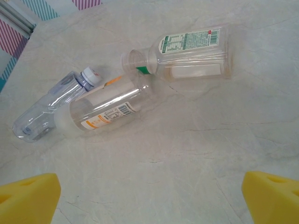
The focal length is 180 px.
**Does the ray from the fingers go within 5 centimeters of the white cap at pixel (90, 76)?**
No

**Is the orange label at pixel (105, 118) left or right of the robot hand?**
left

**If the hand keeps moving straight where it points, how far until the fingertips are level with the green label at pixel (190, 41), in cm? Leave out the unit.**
17.7

